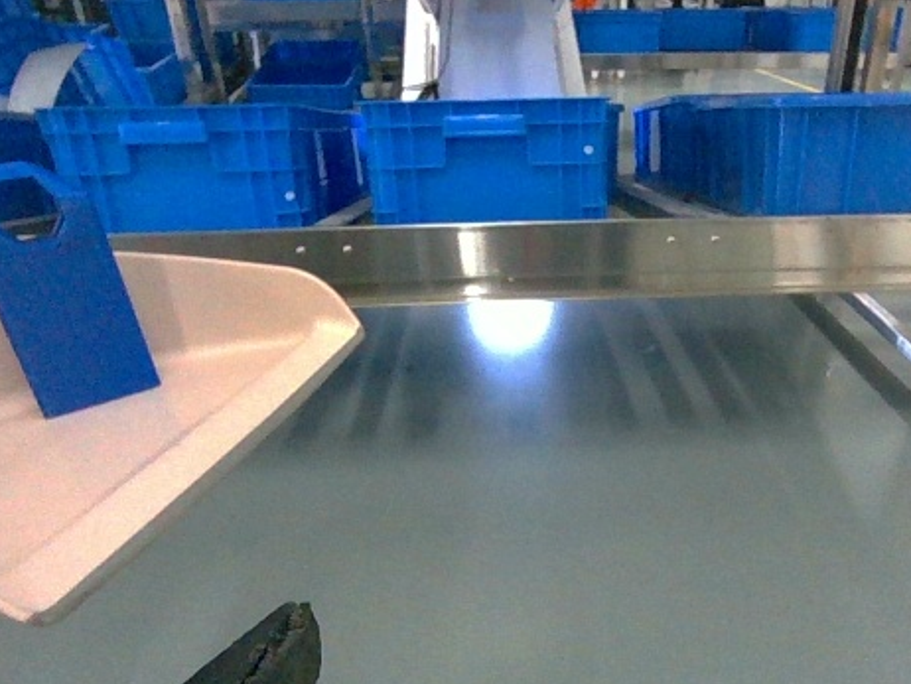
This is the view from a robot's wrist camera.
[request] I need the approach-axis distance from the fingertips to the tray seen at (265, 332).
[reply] 10.1 in in the pointing direction.
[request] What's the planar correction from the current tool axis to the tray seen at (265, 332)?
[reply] You'd move 5.8 in to the left and 2.4 in down.
